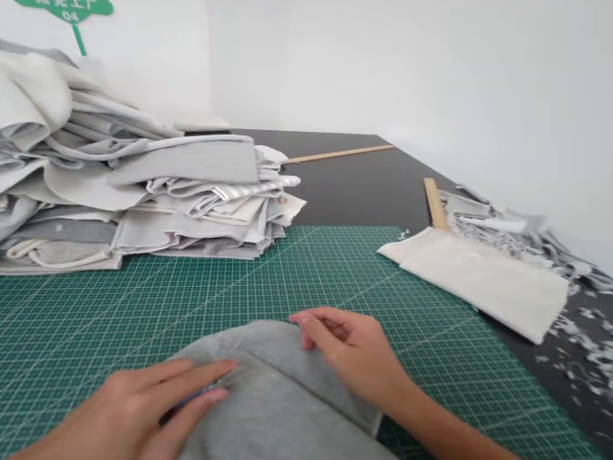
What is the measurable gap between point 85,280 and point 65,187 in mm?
162

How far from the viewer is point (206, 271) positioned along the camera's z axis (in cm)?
38.4

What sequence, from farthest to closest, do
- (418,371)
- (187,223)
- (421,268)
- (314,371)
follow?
(421,268) → (187,223) → (418,371) → (314,371)

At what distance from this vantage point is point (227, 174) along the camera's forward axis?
33.3 centimetres

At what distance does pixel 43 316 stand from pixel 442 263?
1.741 ft

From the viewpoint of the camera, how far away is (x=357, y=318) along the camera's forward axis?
0.913 ft

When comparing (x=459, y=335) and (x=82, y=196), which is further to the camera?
(x=459, y=335)

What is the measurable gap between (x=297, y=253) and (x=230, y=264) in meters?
0.107

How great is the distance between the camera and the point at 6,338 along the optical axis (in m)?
0.267

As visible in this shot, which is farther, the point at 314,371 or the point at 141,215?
the point at 141,215

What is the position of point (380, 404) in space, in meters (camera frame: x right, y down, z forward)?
(0.056, 0.179, 0.240)

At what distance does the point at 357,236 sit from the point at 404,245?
0.077 meters

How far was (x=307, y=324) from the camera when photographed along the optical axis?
11.15 inches

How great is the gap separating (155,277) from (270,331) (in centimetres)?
18.5

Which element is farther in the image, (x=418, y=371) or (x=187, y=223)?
(x=187, y=223)

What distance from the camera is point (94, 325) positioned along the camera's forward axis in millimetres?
293

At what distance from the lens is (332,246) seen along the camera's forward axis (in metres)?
0.472

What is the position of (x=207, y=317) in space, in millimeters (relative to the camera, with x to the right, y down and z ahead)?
(-117, 136, 325)

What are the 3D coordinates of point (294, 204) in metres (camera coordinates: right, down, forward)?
(-0.022, -0.057, 0.463)

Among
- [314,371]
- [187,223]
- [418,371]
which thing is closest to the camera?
[314,371]

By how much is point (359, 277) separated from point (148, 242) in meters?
0.310

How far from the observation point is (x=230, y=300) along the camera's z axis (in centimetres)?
35.0

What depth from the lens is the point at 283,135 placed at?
3.396ft
